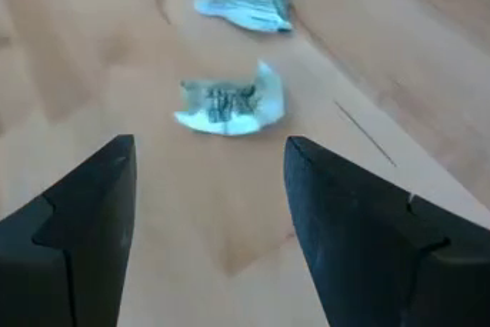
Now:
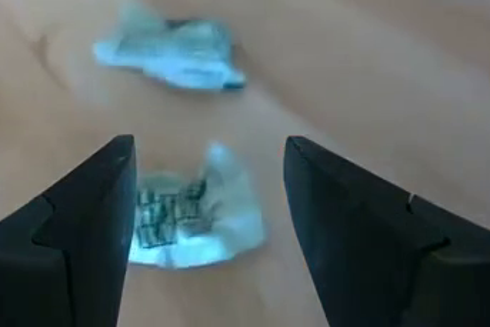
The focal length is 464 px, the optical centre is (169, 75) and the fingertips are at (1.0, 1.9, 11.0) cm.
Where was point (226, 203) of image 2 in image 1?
[265, 97]
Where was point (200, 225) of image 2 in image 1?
[247, 109]
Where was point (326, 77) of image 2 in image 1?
[350, 28]
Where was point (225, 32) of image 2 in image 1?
out of view
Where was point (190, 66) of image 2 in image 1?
[256, 15]
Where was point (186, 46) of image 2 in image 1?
[254, 2]
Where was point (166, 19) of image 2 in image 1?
out of view
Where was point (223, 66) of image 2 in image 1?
[278, 16]
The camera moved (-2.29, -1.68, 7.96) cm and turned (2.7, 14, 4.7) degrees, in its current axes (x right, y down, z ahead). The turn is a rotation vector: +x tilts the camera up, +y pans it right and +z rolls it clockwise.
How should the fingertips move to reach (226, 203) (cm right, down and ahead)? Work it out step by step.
In image 1: (265, 97)
Lens distortion: small
With the camera's turn undone = (265, 97) rotated by (-2.7, -14, -4.7) degrees = (153, 115)
Disparity in y = 115 - 203 = -88 px
Pixels from centre = 115 - 75 = 40 px
Depth = (focal length * move down - pixels from centre * move ahead) / disparity = (464 * (-1.68) - 40 * 7.96) / (-88) = (-779.52 - 318.4) / (-88) = -1097.92 / (-88) = 12.5 cm
Right of the camera = (x - centre x) * depth / focal length = (226 - 169) * 12.5 / 464 = 1.5 cm
Down from the camera = (y - centre y) * depth / focal length = (203 - 75) * 12.5 / 464 = 3.4 cm
From the fingertips = (right, down, depth) - fingertips = (1.5, 3.4, 12.5) - (1.0, 1.9, 11.0) = (0.5, 1.5, 1.5) cm
Would closing now pinch that exact spot? no
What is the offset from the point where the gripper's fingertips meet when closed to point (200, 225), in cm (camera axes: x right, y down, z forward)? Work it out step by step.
In image 1: (247, 109)
Lens distortion: small
With the camera's turn undone = (247, 109) rotated by (-2.7, -14, -4.7) degrees = (136, 129)
Disparity in y = 129 - 225 = -96 px
Pixels from centre = 129 - 75 = 54 px
Depth = (focal length * move down - pixels from centre * move ahead) / disparity = (464 * (-1.68) - 54 * 7.96) / (-96) = (-779.52 - 429.84) / (-96) = -1209.36 / (-96) = 12.6 cm
Right of the camera = (x - centre x) * depth / focal length = (200 - 169) * 12.6 / 464 = 0.8 cm
Down from the camera = (y - centre y) * depth / focal length = (225 - 75) * 12.6 / 464 = 4.1 cm
From the fingertips = (right, down, depth) - fingertips = (0.8, 4.1, 12.6) - (1.0, 1.9, 11.0) = (-0.2, 2.2, 1.6) cm
Would closing now pinch that exact spot? no
